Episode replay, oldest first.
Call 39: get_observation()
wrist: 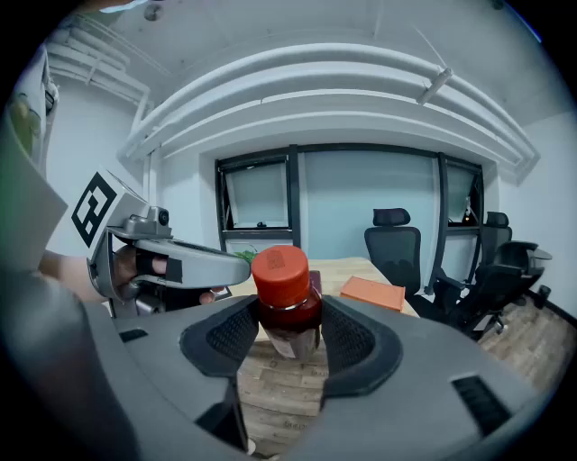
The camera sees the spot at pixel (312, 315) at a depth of 4 inches.
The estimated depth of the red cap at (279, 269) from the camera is 3 inches.
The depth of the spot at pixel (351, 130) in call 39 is 36 inches.
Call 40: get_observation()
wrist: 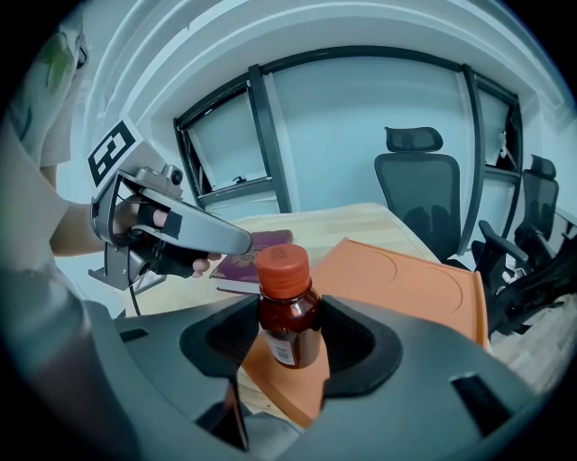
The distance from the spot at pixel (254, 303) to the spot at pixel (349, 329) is 3 inches.
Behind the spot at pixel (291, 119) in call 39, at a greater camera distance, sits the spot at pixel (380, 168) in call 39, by 9 inches.
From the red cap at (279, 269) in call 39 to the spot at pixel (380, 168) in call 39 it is 62 inches.
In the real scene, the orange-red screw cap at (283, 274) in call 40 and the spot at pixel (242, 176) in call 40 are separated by 53 inches, point to point.
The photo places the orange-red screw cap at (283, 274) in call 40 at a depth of 3 inches.
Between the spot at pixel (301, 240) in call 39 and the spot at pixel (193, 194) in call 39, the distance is 50 inches.
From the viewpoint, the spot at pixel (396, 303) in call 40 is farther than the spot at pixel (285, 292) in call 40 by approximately 2 inches.
